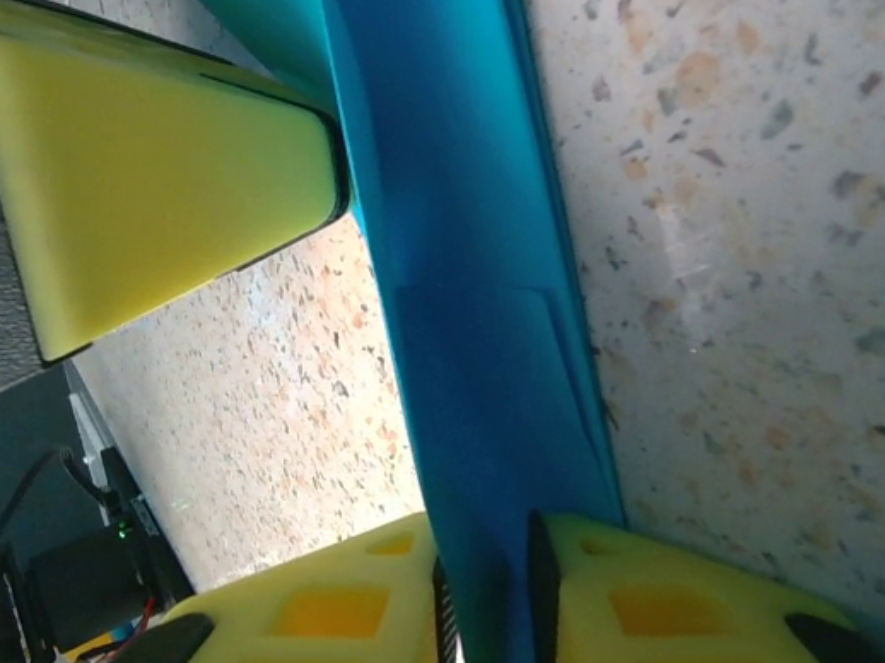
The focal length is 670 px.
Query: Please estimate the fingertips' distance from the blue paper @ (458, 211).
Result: 4.6 centimetres
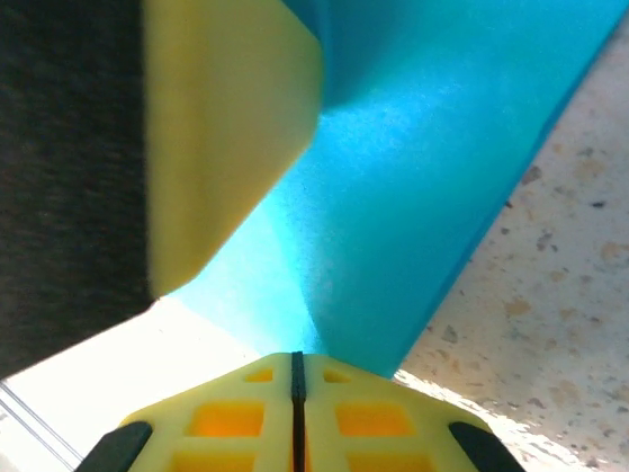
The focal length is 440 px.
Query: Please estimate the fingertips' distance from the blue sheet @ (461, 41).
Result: 7.0 centimetres
